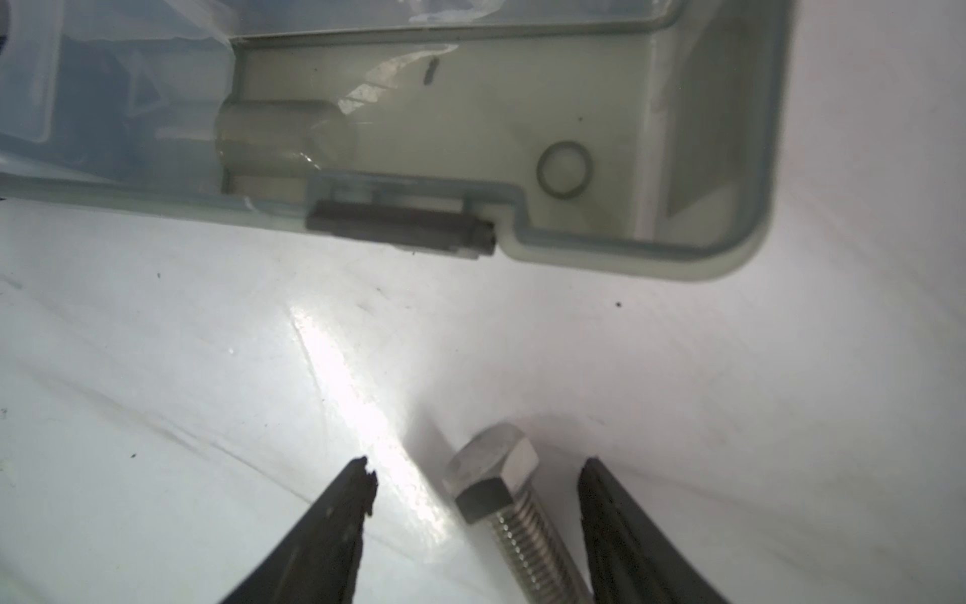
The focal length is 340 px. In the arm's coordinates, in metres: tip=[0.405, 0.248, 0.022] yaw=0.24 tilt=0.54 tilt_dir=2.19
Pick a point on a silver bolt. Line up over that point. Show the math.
Silver bolt: pixel (491, 468)
Where the gripper would land: (466, 478)
Error right in the image ≈ 0.008 m
Error up in the image ≈ 0.008 m
Image right, in the arm's axes = (cos(yaw), sin(yaw)) = (cos(0.24), sin(0.24)) = (0.971, 0.238)
Image up, in the arm's axes = (-sin(yaw), cos(yaw)) = (-0.238, 0.971)
Move = error right × image right + error up × image up = 0.008 × (0.971, 0.238) + 0.008 × (-0.238, 0.971) = (0.006, 0.010) m
Target = tip + move = (0.405, 0.248) + (0.006, 0.010) = (0.411, 0.258) m
Length of the move = √(0.006² + 0.010²) = 0.012 m
Lined up to begin with (within 0.02 m)? 0.012 < 0.02, so yes
